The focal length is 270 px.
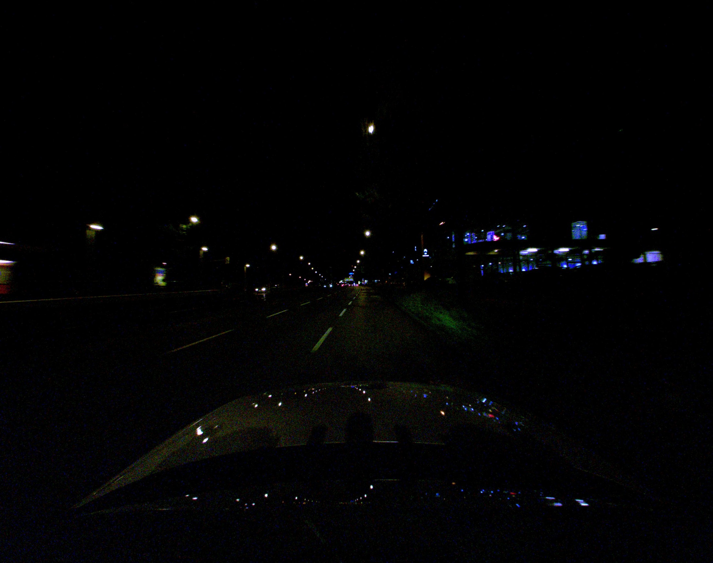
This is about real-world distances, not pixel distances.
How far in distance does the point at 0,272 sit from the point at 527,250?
2138 inches

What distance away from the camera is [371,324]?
936 cm

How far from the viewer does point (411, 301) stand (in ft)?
43.6

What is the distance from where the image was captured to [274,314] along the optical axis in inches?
496

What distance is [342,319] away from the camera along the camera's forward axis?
1072cm

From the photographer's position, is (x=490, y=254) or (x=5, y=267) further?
(x=490, y=254)

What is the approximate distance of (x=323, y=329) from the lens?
8445mm

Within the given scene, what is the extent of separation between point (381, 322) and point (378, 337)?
273 cm

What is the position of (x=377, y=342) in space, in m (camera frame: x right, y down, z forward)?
(0.40, 1.52, 6.58)

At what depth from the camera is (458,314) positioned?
7.77m

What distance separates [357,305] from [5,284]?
16.6 m

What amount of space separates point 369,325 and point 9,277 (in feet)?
55.1

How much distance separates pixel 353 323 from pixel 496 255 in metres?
44.4

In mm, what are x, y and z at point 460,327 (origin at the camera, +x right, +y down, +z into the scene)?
(2367, 1122, 6409)

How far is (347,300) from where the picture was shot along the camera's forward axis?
71.6 feet

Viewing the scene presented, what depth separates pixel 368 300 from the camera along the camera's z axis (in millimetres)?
21784

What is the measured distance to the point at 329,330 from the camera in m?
8.36

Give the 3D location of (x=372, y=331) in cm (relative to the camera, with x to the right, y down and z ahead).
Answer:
(34, 154, 809)

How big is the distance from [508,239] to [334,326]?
1393 inches

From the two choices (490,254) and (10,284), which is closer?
(10,284)
